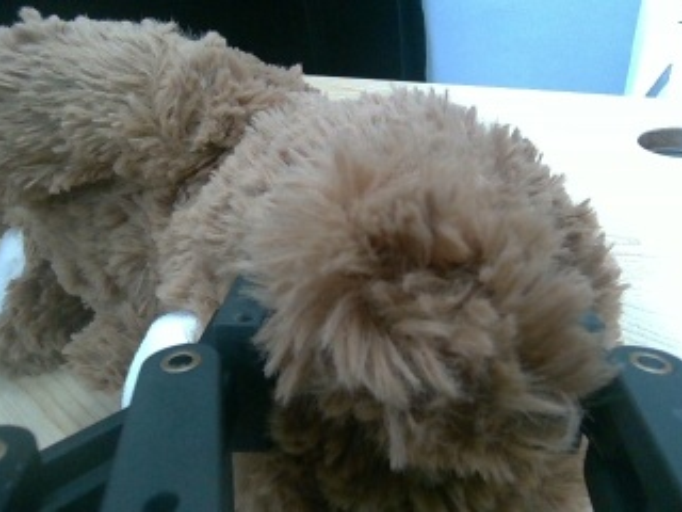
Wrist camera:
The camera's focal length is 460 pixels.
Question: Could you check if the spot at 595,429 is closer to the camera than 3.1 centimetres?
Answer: No

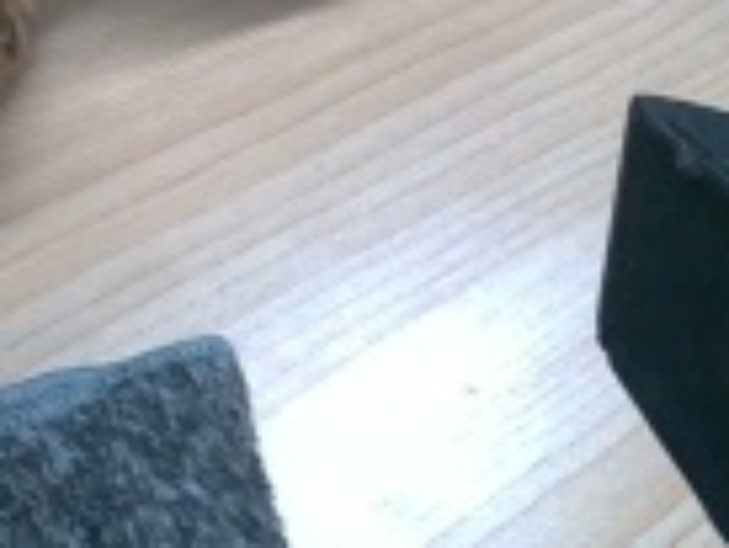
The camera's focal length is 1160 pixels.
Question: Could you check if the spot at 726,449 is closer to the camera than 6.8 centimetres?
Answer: No

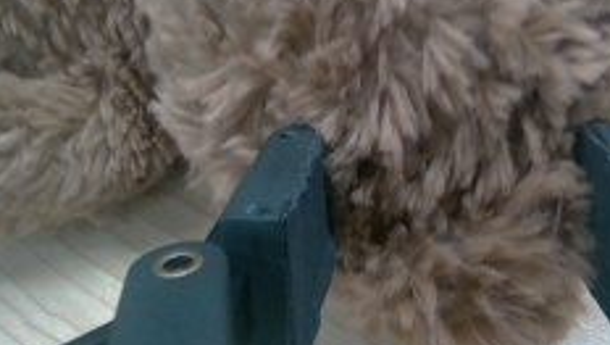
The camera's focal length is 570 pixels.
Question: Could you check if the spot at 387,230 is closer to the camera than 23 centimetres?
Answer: Yes

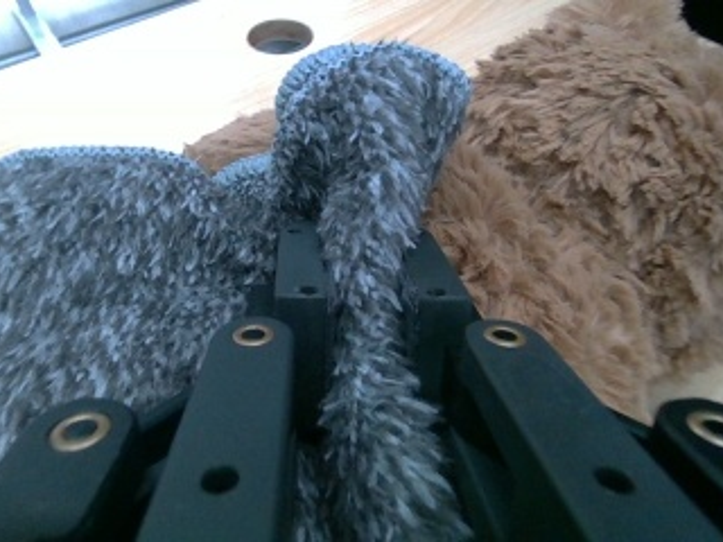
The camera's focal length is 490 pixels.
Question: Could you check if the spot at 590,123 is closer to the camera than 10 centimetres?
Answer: No

